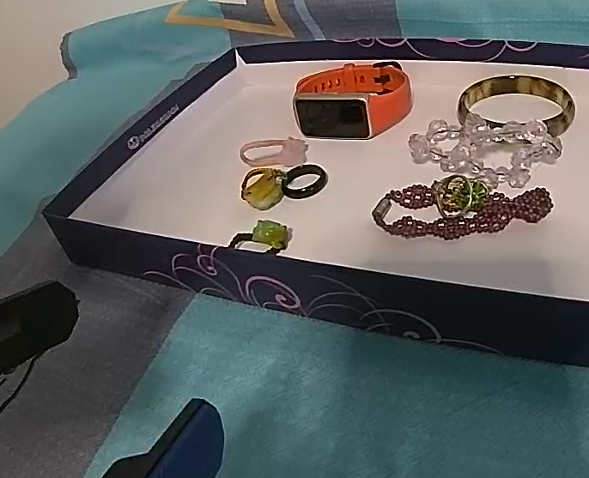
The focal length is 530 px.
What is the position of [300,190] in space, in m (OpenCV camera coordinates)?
(0.003, -0.022, 0.243)

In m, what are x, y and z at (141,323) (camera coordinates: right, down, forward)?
(-0.066, 0.034, 0.214)

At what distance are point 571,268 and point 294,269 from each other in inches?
3.86

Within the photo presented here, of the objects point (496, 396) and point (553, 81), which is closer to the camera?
point (496, 396)

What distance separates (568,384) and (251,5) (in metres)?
0.400

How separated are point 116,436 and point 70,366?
0.159 ft

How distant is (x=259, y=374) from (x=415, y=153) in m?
0.129

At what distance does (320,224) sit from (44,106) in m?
0.418

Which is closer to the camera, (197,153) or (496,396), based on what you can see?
(496,396)

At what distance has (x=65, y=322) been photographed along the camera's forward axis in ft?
0.477

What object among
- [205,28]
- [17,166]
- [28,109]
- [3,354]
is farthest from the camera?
[28,109]

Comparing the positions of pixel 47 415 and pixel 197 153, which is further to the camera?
pixel 197 153

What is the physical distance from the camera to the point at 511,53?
0.863 ft

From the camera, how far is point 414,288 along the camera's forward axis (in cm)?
14.9

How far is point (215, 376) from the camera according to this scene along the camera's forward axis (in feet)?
0.600

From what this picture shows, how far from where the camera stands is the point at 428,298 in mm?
149

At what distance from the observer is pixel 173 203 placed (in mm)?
273

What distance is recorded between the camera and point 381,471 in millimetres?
138

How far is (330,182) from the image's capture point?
247mm

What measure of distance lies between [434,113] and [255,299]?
0.483 ft

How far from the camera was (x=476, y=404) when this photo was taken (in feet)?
0.472

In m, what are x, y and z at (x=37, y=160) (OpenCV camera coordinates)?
(-0.214, -0.062, 0.391)

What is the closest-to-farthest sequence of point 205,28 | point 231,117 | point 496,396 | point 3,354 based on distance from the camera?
point 3,354 < point 496,396 < point 231,117 < point 205,28
